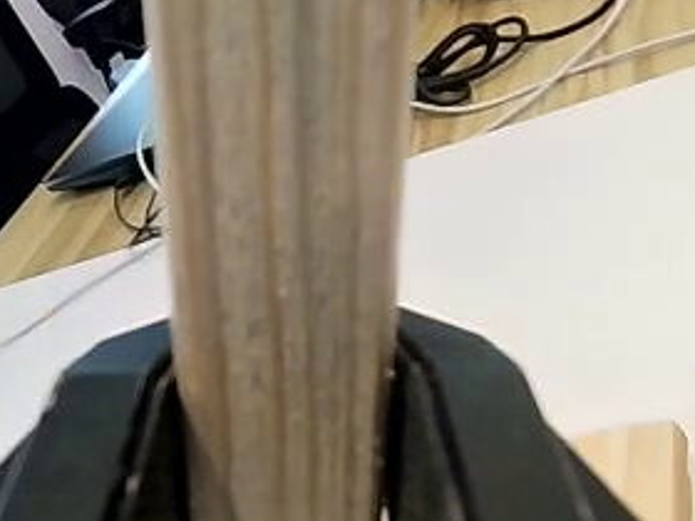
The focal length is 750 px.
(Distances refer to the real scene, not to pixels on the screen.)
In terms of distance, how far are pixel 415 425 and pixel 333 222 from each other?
0.90 inches

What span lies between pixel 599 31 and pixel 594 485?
1.597 feet

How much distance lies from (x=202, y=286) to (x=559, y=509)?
0.125ft

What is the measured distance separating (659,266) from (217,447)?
0.282 m

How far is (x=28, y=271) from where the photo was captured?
666mm

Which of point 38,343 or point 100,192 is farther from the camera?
point 100,192

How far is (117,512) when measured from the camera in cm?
6.2

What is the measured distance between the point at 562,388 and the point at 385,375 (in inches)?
9.26

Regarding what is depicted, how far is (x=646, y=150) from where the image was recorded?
0.380 meters

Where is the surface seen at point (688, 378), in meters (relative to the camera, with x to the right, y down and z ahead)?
(0.120, 0.042, 0.277)

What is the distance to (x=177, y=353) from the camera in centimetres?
7.7

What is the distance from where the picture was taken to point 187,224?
0.236ft

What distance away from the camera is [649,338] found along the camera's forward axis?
298mm

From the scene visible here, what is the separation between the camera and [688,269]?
0.314 metres

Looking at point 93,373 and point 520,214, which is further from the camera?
point 520,214

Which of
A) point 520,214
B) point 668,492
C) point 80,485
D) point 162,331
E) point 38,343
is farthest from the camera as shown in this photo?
point 38,343

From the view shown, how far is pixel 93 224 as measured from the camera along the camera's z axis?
682 mm

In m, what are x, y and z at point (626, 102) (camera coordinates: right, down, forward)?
(0.147, -0.083, 0.417)

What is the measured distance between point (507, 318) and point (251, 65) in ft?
0.942

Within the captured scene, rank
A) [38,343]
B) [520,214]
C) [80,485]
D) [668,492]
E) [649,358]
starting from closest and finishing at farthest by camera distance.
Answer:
[80,485] < [668,492] < [649,358] < [520,214] < [38,343]

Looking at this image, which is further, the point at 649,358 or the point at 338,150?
the point at 649,358

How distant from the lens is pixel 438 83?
53.1cm

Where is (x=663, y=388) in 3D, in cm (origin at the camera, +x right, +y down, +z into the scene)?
(11.3, 4.6, 27.9)
